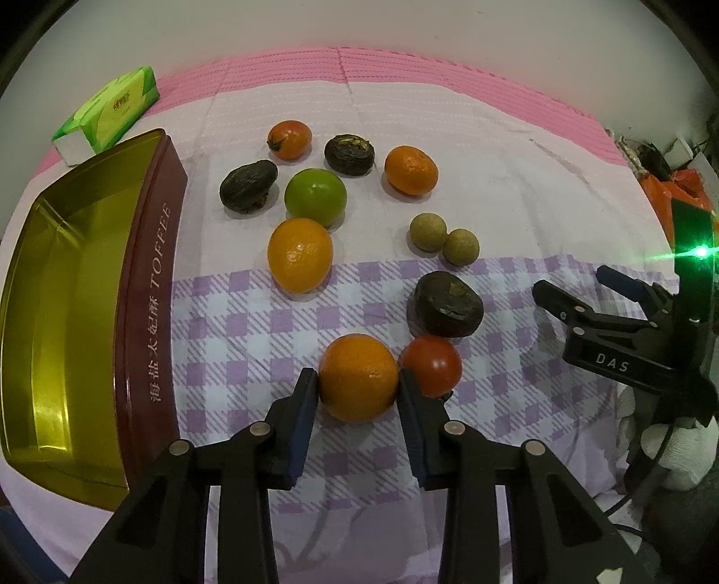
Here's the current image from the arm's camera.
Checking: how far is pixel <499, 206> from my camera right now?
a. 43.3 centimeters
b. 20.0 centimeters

b

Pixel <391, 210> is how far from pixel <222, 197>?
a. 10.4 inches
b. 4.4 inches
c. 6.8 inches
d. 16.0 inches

b

